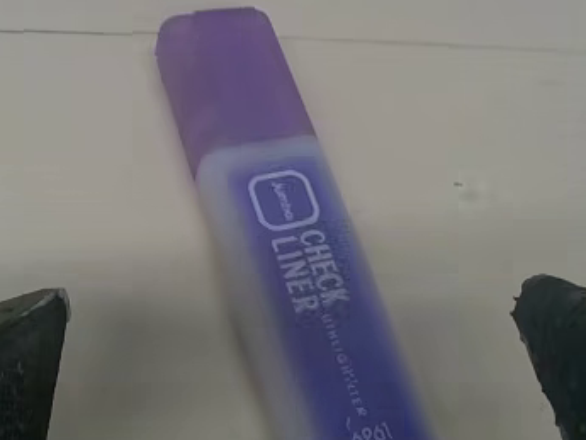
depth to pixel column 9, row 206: 0.137 m
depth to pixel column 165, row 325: 0.132 m
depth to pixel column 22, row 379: 0.081 m
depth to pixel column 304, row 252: 0.130 m
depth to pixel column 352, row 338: 0.123 m
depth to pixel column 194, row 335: 0.133 m
